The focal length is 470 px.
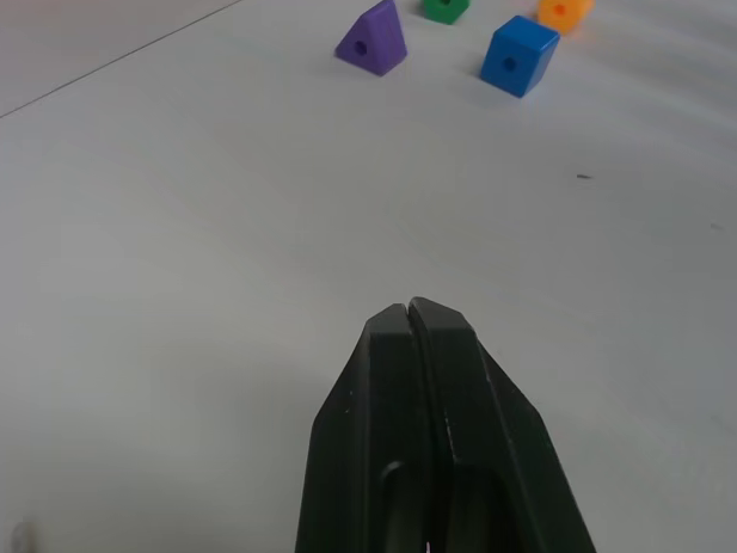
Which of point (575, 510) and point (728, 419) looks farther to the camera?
point (728, 419)

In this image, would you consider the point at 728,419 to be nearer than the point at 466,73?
Yes

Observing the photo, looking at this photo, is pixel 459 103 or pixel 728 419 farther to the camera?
pixel 459 103

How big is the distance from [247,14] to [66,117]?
0.430 feet

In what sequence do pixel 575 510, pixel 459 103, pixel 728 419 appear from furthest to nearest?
pixel 459 103, pixel 728 419, pixel 575 510

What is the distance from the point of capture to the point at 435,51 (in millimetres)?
278

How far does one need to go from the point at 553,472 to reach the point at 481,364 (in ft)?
0.057

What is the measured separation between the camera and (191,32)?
0.857ft

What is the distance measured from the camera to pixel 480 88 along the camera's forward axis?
0.258 metres

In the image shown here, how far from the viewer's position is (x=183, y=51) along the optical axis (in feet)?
0.815

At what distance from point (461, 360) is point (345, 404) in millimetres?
18

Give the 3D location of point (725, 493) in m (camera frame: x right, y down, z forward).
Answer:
(0.104, 0.063, 0.136)

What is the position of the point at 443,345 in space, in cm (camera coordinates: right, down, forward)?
(1.2, 1.1, 7.3)

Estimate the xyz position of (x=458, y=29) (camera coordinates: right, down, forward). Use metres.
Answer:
(0.057, -0.158, 0.298)

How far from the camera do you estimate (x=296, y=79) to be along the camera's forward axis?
242 mm

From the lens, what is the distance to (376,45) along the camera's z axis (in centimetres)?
24.7

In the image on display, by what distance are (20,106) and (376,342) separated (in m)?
0.221

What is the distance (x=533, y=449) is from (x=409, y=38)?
278 mm

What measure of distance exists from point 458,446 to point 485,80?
24.8cm

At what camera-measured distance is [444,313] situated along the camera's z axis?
83 millimetres

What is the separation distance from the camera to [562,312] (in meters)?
0.169

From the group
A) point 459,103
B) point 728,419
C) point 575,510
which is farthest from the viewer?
point 459,103

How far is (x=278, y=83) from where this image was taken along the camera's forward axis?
0.239 meters
